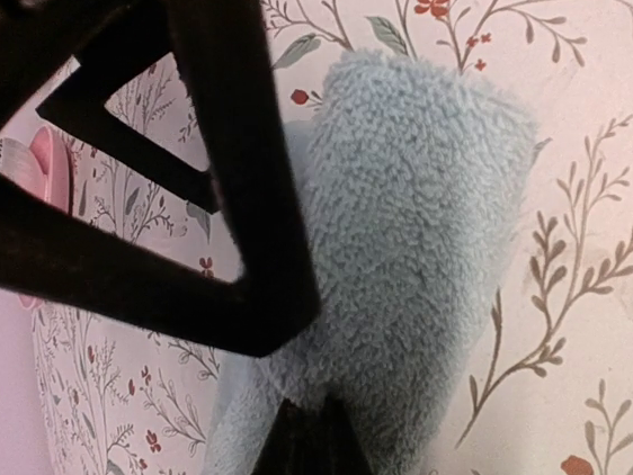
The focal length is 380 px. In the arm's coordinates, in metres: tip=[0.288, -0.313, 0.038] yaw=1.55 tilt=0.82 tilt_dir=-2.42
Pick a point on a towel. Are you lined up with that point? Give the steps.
Towel: at (412, 155)
Going straight down, the gripper lands at: (370, 383)
Offset right in the image ~ 0.016 m
Offset up in the image ~ 0.075 m
Image right, in the arm's axes = (cos(yaw), sin(yaw)) = (cos(1.55), sin(1.55)) = (0.021, 1.000)
Image up, in the arm's axes = (-sin(yaw), cos(yaw)) = (-1.000, 0.021)
Move = offset right * image right + offset up * image up = 0.016 * (0.021, 1.000) + 0.075 * (-1.000, 0.021) = (-0.075, 0.018) m
Goal = tip + move = (0.288, -0.313) + (-0.075, 0.018) = (0.213, -0.295) m
Distance to move = sqrt((-0.075)**2 + 0.018**2) = 0.077 m
Lined up (within 0.02 m)? 0.077 >= 0.02, so no
